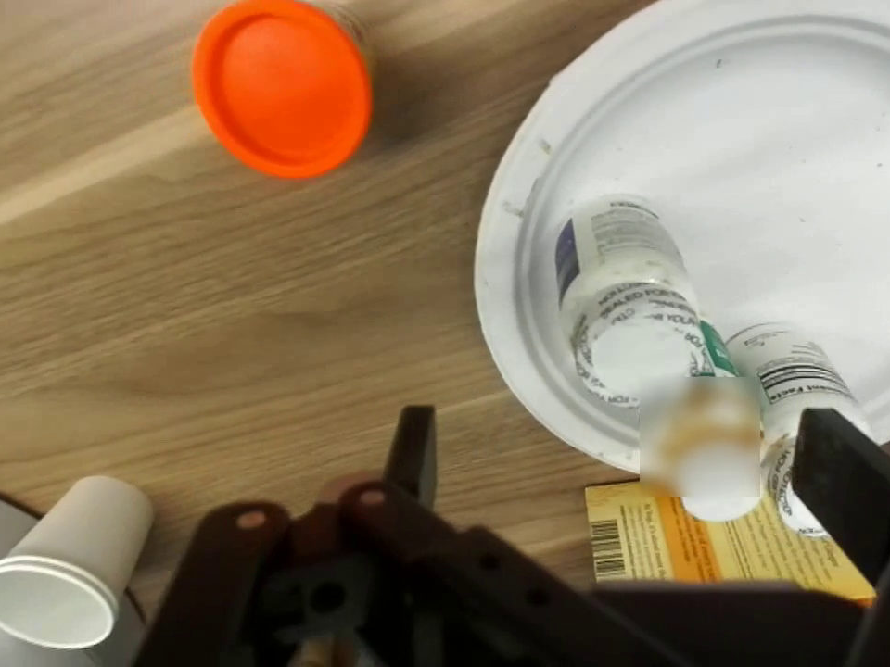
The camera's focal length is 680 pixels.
Question: Does moving the orange lid a short way to the right in the image take it farther from the white bottle at (637, 330)?
Answer: No

Question: Were the wrist camera rolled upside down about its lens axis, would the white bottle at (637, 330) show up to the right or left of the orange lid?
Answer: Left

Question: For a loop over y counting down from height-1 in top-left-origin pixel coordinates, which is reached first, the white bottle at (637, 330) or the orange lid?
Answer: The white bottle

Question: After a quarter turn clockwise of the image, which of the orange lid or the white bottle at (637, 330) lies closer to the right edge?
Answer: The orange lid

